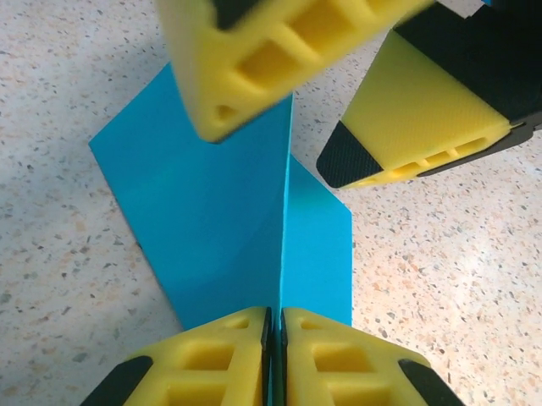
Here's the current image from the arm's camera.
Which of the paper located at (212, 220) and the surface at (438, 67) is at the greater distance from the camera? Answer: paper located at (212, 220)
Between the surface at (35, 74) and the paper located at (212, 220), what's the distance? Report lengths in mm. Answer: 139
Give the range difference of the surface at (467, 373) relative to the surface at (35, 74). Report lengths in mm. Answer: -38
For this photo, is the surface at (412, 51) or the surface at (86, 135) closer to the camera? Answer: surface at (412, 51)
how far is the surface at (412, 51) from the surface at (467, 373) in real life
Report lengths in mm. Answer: 134
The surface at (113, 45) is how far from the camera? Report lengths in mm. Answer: 207
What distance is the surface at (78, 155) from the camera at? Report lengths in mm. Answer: 156
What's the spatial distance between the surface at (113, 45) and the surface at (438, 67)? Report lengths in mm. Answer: 191
